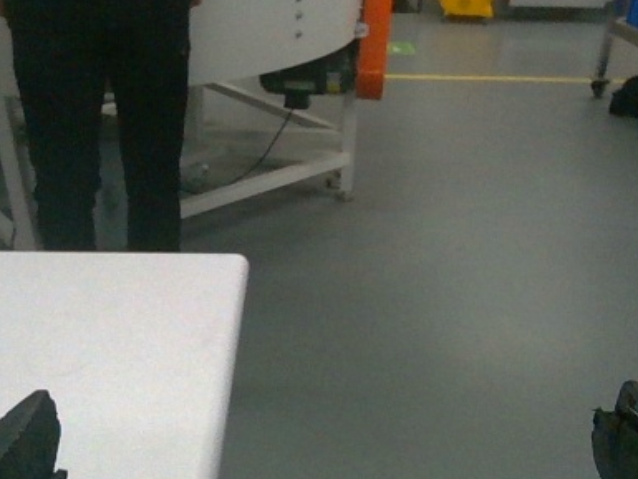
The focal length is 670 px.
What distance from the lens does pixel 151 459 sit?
1.354ft

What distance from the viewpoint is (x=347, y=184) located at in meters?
2.441

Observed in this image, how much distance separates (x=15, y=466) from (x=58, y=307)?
50.5cm

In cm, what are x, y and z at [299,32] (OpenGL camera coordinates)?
(-5.2, 53.4, -173.6)

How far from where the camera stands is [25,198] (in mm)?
1621

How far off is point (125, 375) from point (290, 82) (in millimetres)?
1732

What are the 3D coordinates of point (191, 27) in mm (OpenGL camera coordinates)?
(-291, 483, -1519)

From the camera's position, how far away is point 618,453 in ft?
0.333

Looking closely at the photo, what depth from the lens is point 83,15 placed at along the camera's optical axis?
1.221 m

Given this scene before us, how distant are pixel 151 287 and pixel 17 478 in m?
0.510

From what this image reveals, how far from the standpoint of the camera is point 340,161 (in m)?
2.378

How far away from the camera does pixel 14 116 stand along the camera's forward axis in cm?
152.4

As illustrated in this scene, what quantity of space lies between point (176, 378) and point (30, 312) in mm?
157

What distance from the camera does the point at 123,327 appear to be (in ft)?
1.745

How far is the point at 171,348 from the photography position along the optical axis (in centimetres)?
51.0

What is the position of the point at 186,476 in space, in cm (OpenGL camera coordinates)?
(-8.1, -14.5, -40.3)
